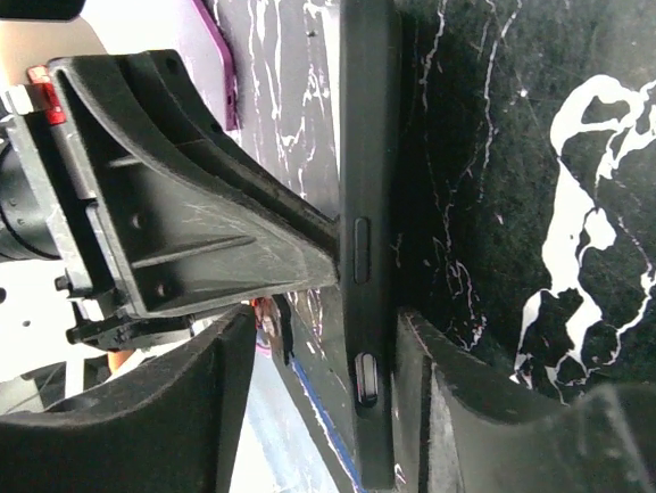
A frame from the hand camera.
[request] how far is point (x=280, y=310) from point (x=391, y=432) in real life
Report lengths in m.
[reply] 0.242 meters.
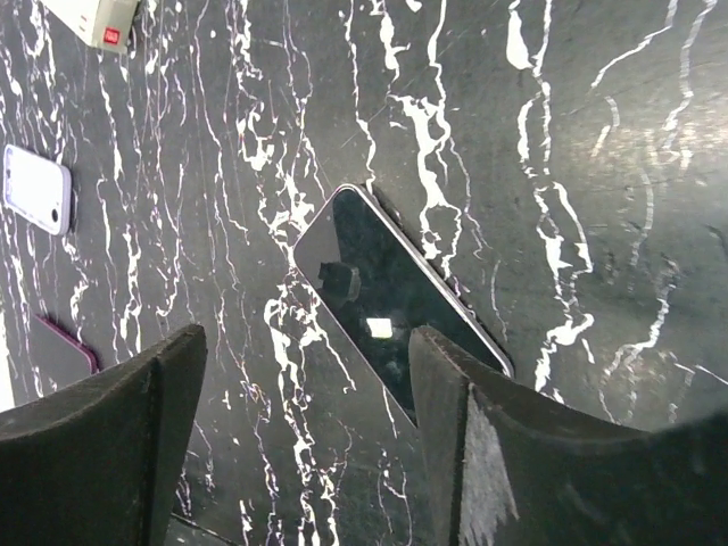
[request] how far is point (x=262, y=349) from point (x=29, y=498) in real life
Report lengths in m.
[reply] 0.310 meters.
